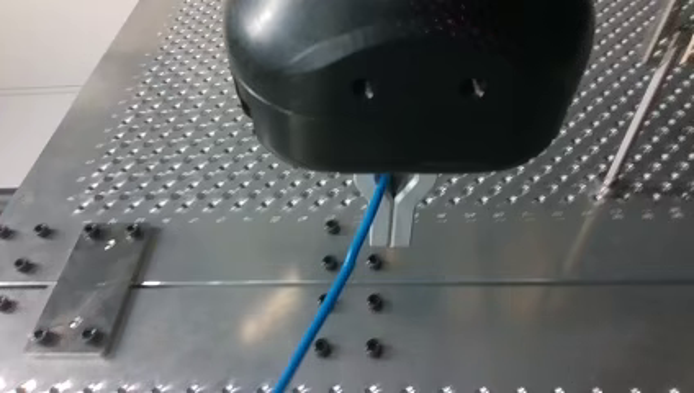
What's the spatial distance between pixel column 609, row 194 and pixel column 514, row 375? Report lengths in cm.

About 16.2 centimeters.

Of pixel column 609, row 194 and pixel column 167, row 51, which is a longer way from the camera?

Pixel column 167, row 51.

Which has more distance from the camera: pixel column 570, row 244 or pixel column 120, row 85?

Pixel column 120, row 85.

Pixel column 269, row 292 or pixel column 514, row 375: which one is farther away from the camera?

Pixel column 269, row 292.

